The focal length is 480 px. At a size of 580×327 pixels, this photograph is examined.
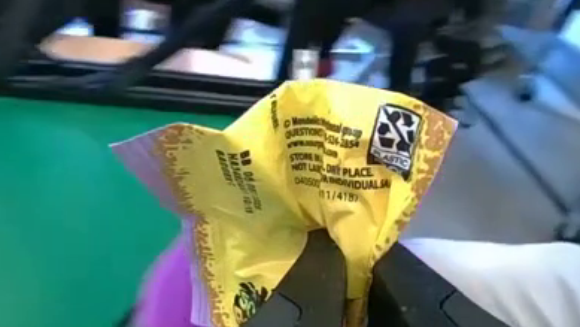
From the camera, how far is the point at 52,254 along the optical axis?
414 mm

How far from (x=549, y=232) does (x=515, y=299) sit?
5.037ft

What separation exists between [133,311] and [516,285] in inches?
21.78

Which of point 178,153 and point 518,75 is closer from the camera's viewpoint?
point 178,153

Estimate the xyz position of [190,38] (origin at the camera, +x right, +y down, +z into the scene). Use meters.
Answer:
(-0.118, -0.148, 0.570)

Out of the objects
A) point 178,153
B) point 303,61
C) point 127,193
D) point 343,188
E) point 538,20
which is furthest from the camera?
point 538,20

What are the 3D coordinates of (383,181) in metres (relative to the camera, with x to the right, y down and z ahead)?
(0.018, 0.003, 0.093)

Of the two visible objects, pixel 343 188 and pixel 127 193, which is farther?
pixel 127 193

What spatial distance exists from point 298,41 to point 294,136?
0.514 meters

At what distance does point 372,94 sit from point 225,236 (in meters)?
0.051

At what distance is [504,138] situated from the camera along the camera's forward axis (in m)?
2.564

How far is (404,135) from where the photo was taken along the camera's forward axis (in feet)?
0.303

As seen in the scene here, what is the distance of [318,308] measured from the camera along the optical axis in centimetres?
6.9

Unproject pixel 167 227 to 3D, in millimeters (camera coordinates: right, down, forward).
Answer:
(-120, 63, 470)

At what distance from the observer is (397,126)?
0.303 feet

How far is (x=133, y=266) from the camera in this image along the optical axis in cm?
42.5

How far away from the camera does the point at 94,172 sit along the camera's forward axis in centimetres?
50.1

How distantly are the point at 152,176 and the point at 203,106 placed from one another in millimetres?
510

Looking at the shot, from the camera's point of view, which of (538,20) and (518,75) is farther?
(518,75)

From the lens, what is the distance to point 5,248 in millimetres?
407

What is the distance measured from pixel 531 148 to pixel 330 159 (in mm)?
2760

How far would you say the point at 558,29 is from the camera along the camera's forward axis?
2.830 metres

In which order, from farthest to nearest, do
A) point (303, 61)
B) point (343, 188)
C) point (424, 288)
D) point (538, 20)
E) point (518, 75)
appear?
1. point (518, 75)
2. point (538, 20)
3. point (303, 61)
4. point (343, 188)
5. point (424, 288)
